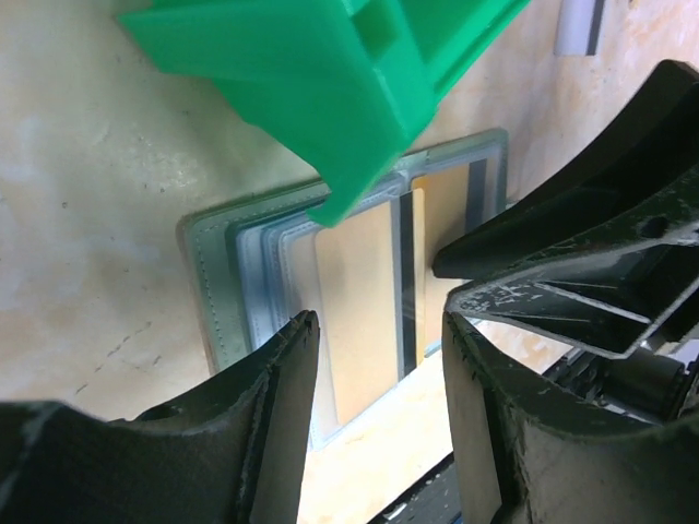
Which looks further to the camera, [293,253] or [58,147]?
[293,253]

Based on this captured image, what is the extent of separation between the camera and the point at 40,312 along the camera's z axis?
0.391 feet

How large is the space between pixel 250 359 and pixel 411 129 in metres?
0.061

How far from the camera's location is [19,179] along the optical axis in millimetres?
108

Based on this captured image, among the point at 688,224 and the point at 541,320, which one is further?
the point at 541,320

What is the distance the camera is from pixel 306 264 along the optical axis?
16.7cm

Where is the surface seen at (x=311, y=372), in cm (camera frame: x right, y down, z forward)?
(-1.1, 3.3, 14.0)

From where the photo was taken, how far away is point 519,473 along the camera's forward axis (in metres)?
0.066

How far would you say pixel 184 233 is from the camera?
0.137m

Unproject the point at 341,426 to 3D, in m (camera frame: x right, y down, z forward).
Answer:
(-0.003, 0.073, 0.210)

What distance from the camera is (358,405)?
0.695 ft

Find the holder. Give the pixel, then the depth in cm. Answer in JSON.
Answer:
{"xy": [236, 284], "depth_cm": 15.3}

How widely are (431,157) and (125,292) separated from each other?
0.413 feet

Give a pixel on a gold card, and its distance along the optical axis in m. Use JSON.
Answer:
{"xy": [362, 284], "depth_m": 0.188}

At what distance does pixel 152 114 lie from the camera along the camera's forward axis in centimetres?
12.2

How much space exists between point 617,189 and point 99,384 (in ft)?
0.640

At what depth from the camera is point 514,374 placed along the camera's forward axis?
92 mm

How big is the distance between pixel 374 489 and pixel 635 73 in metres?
0.315
